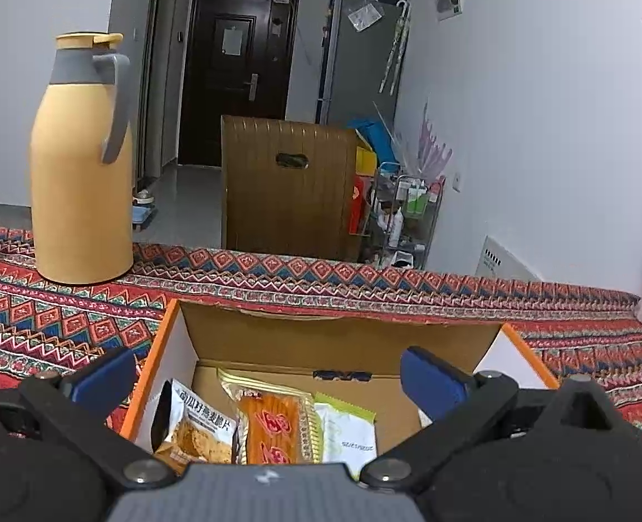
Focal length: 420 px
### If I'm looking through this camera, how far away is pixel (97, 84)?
39.6 cm

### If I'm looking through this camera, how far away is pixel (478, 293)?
63.8 cm

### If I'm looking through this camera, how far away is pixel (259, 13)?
405.2 cm

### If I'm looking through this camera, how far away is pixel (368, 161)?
257.4 cm

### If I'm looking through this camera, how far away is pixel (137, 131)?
306.7 cm

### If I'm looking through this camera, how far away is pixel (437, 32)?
213.3 cm

